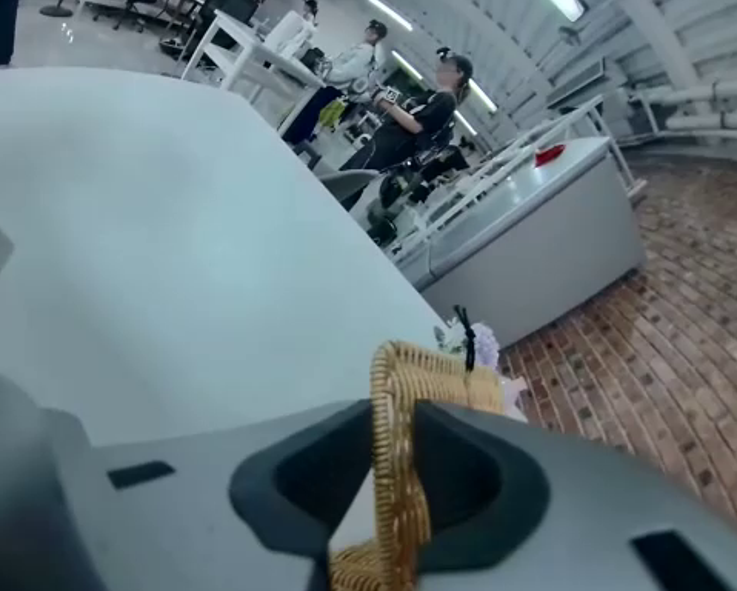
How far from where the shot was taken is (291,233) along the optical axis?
0.31m

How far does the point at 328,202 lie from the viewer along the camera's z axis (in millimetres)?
448

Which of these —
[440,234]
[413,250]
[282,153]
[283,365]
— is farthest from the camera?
[413,250]

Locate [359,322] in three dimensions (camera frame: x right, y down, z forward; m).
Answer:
(-0.013, 0.036, 0.312)

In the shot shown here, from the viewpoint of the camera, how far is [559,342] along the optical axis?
808 mm

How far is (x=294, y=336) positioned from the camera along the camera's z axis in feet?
0.75

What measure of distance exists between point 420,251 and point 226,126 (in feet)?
3.44

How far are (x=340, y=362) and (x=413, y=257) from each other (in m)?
1.09

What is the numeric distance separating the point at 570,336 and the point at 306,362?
1.08m

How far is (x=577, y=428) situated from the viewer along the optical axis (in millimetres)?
524

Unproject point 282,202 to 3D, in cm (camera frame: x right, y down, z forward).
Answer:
(-13.4, -14.1, 33.4)

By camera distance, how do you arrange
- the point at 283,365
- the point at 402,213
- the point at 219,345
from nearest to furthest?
1. the point at 219,345
2. the point at 283,365
3. the point at 402,213

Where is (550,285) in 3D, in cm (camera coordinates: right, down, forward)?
(72.5, -3.2, 76.9)

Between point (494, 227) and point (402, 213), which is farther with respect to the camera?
point (402, 213)

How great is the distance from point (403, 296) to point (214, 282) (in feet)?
1.09

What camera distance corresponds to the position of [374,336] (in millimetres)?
318

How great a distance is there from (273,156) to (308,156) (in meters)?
0.65

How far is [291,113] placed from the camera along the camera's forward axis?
59.31 inches

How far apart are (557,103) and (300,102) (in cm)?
270.8

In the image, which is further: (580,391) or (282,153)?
(580,391)

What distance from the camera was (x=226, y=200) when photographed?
0.25m

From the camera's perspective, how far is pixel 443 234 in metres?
1.13

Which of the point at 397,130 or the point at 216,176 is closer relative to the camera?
the point at 216,176
